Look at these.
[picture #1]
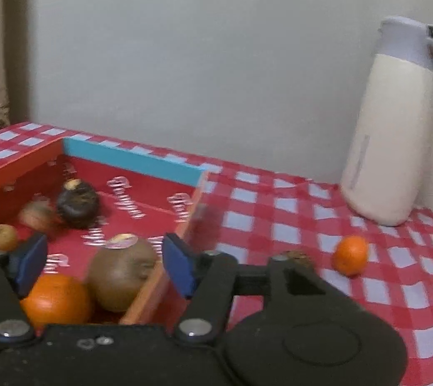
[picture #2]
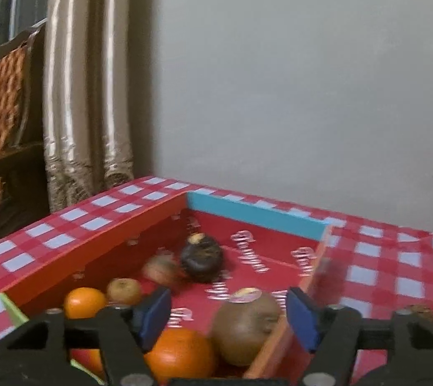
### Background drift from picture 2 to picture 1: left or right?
left

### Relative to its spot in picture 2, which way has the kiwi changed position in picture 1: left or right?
left

